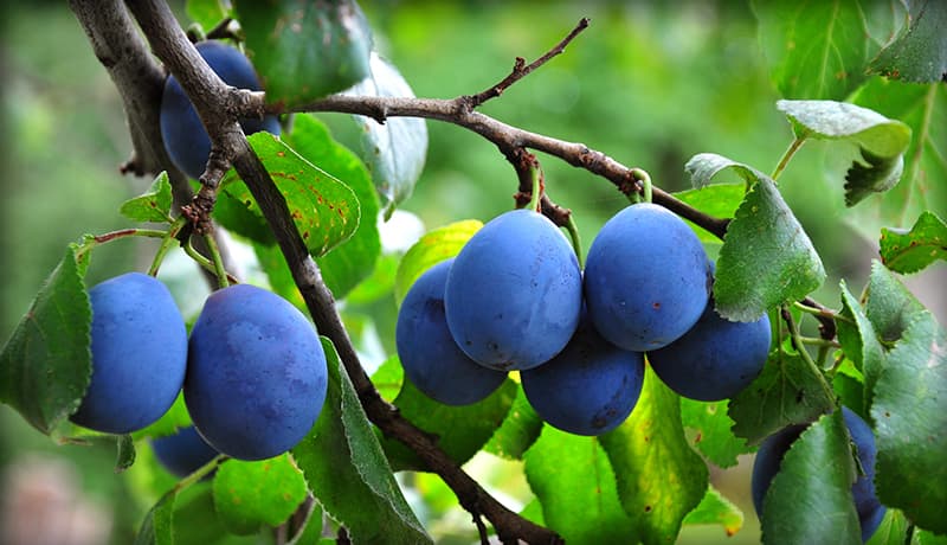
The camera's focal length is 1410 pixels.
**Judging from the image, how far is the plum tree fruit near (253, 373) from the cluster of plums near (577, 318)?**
Approx. 8.2 cm

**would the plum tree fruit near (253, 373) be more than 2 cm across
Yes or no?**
Yes

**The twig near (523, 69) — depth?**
Approx. 36.1 cm

